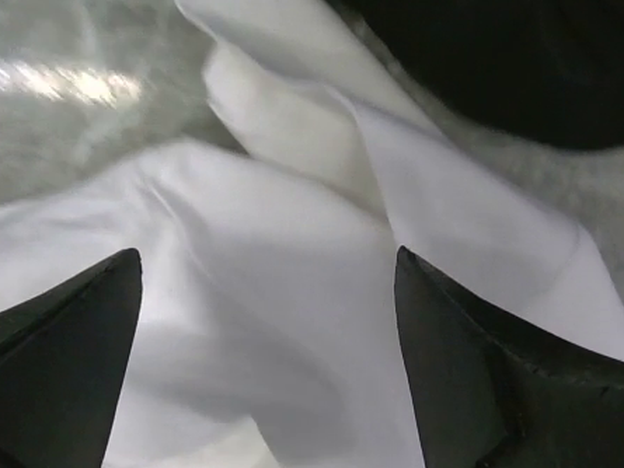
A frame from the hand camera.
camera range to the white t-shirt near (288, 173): 9 inches.
